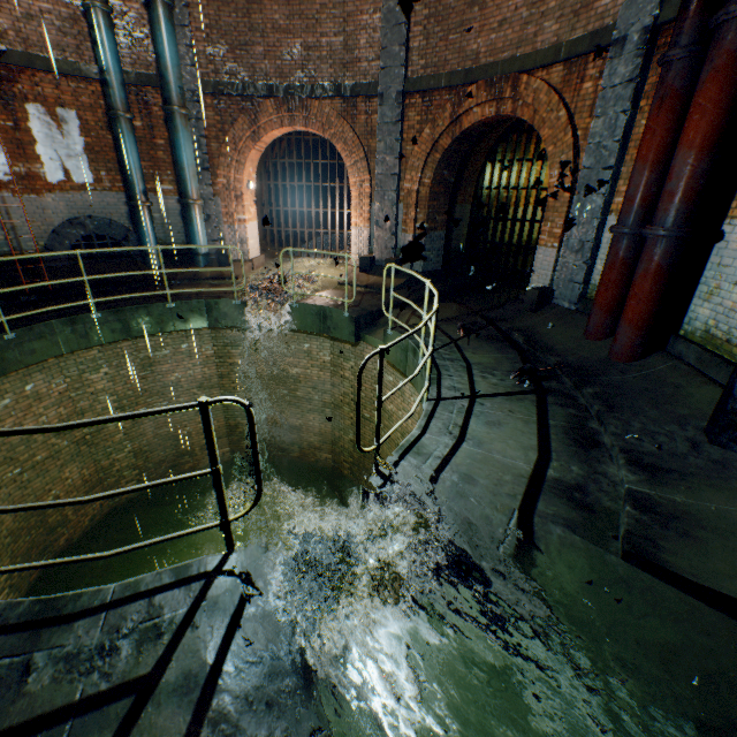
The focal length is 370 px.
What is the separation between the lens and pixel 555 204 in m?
7.28

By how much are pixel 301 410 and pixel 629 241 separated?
323 inches

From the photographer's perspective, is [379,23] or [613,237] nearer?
[613,237]

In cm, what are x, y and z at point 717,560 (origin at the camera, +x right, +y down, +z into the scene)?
(240, 131, 253)

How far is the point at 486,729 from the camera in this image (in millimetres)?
1962

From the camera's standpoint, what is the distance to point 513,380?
5.29 m

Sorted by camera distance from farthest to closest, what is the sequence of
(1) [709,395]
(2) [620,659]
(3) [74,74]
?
1. (3) [74,74]
2. (1) [709,395]
3. (2) [620,659]

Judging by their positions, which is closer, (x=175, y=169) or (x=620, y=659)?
(x=620, y=659)

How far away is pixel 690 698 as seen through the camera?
201 centimetres

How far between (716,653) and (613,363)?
4034 mm

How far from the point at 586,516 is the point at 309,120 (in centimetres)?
1135

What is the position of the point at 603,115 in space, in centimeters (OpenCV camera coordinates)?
(390, -419, 611)

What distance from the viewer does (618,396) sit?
4.67 meters

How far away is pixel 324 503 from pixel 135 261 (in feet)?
29.8

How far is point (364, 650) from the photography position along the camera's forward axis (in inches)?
93.8

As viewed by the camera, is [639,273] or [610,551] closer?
[610,551]

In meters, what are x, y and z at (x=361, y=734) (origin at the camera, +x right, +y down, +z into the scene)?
(-0.04, 1.93, 1.95)

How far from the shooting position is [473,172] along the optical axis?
1141cm

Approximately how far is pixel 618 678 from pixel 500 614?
693 mm

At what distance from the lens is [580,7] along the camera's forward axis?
6.39m

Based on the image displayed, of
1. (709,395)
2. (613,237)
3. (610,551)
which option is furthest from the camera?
(613,237)

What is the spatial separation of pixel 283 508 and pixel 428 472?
10.1m

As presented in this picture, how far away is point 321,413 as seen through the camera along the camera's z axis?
10.3 metres
